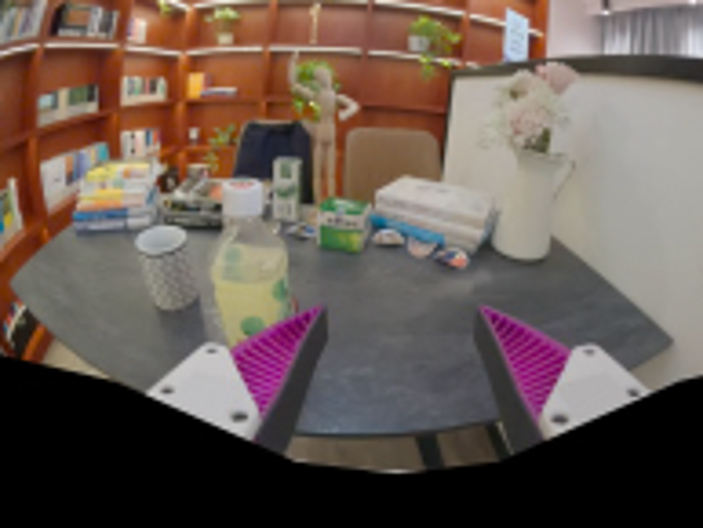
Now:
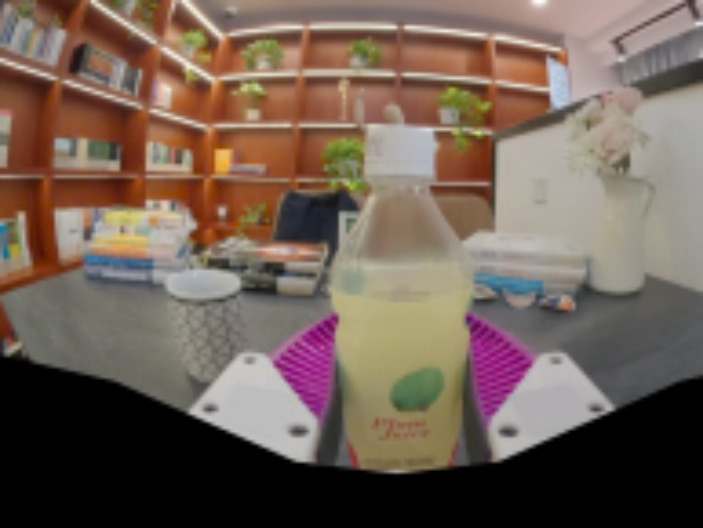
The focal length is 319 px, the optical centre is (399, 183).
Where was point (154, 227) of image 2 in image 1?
[128, 179]
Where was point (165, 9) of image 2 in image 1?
out of view
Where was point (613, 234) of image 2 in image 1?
[517, 204]
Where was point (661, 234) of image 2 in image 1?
[578, 210]
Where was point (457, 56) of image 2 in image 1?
out of view
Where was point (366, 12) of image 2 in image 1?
out of view
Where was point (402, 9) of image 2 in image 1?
out of view
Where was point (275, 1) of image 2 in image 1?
out of view
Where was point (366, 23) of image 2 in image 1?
out of view
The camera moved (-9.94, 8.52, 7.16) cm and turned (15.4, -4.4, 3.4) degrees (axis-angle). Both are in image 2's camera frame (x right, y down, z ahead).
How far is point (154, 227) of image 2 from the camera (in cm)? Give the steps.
In image 1: (128, 179)
Lens distortion: too large to triangulate
Depth by eye ≈ 48.1 cm
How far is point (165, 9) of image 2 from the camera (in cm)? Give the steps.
In image 1: out of view, so can't triangulate
Depth by eye ≈ 145.4 cm
